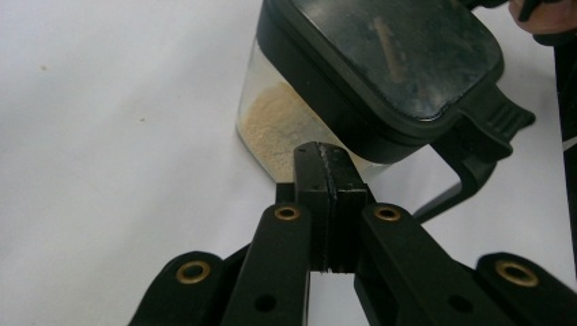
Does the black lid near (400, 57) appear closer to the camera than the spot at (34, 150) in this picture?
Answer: yes
